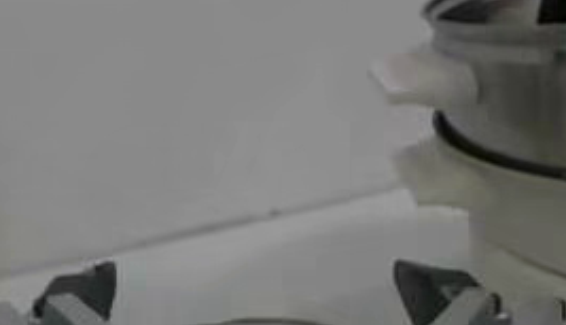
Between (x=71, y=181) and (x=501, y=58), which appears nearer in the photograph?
(x=501, y=58)

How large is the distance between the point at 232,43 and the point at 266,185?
155mm

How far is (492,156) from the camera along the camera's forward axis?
0.371m

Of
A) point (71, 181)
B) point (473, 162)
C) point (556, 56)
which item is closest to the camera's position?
point (556, 56)

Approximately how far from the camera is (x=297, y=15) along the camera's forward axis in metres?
0.692

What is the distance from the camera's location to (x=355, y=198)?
29.78 inches

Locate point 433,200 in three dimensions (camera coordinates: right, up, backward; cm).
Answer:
(8.1, -2.0, -39.3)

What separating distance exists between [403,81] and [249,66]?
335mm

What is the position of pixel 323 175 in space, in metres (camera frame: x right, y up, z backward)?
(0.040, -0.012, -0.748)

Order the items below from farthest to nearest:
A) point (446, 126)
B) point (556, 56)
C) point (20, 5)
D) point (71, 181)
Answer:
point (71, 181) → point (20, 5) → point (446, 126) → point (556, 56)

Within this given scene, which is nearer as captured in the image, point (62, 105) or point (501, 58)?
point (501, 58)

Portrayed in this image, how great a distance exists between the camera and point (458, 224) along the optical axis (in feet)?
2.141

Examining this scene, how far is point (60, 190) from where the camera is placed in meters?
0.721

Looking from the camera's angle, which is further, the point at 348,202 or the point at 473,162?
the point at 348,202

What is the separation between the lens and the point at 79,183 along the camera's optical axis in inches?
28.37

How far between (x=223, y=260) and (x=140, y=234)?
11.8 cm

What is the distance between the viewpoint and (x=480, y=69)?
1.176ft

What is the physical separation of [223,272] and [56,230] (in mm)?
207

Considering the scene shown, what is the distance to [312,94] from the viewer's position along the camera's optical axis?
71.9 cm

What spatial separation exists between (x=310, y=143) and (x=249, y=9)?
0.501 feet

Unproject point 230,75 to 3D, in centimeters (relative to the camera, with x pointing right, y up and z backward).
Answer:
(-5.5, 8.8, -70.3)

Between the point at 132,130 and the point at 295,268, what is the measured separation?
0.729 ft

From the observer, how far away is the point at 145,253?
28.45 inches
